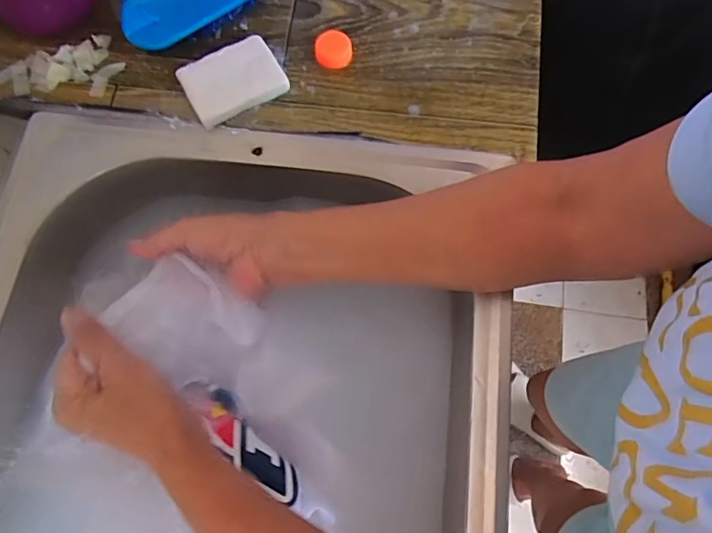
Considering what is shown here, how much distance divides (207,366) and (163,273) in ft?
0.27

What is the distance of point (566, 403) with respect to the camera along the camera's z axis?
0.61m

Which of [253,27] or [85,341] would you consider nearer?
[85,341]

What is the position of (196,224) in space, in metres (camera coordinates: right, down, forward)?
(-0.121, -0.032, 0.378)

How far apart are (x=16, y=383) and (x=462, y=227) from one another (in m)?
0.36

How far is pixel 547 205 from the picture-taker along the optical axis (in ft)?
1.01

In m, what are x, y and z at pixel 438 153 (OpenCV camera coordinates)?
(0.067, -0.091, 0.400)

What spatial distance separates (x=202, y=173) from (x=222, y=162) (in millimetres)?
23

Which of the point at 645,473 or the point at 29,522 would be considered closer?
the point at 645,473

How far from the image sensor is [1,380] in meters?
0.38

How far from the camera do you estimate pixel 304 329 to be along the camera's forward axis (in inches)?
16.33

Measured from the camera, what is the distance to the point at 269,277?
1.231 ft

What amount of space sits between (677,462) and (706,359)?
43mm

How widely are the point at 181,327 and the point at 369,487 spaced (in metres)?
0.19

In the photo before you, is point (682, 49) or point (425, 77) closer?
point (425, 77)

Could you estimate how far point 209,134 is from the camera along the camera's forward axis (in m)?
0.41

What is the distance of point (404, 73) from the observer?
0.43 meters

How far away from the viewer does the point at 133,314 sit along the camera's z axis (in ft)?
1.23

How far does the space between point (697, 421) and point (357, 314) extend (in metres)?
0.26

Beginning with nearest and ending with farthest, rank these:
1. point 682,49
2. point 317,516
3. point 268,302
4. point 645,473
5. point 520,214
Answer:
point 645,473 → point 520,214 → point 317,516 → point 268,302 → point 682,49

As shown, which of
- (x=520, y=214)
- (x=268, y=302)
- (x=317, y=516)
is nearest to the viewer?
(x=520, y=214)

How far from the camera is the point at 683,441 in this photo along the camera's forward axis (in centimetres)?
20.6

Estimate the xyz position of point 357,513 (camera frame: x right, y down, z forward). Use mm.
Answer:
(1, 183, 368)
